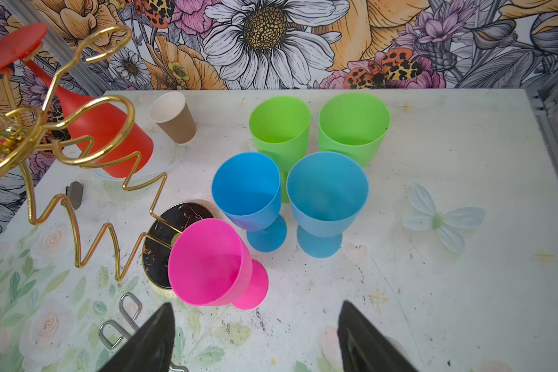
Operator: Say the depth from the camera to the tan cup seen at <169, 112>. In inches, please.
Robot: roughly 19.6 inches
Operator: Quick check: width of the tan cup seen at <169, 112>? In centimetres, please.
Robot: roughly 7.3 centimetres
